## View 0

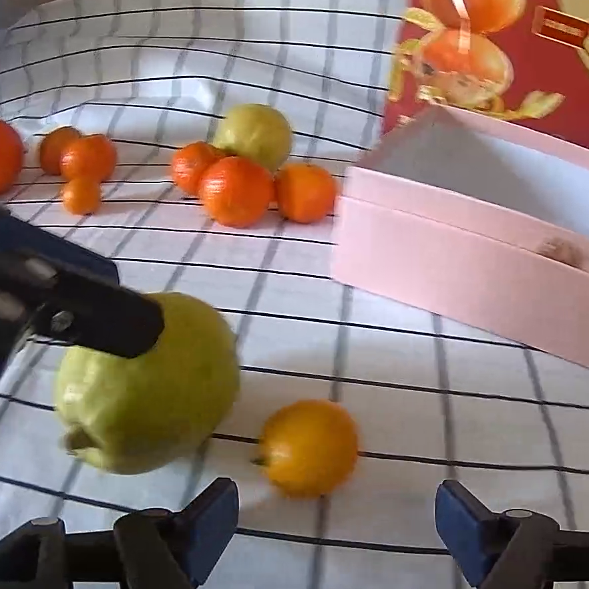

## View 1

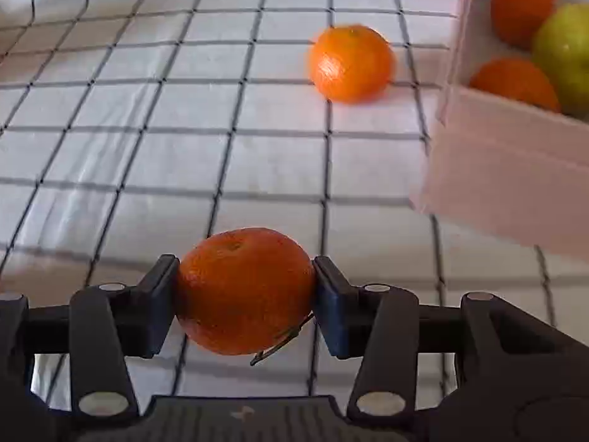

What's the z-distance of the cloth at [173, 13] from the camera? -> Its depth is about 32.2 cm.
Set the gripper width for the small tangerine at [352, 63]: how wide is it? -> Something like 4.4 cm.
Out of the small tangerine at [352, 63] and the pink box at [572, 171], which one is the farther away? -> That would be the small tangerine.
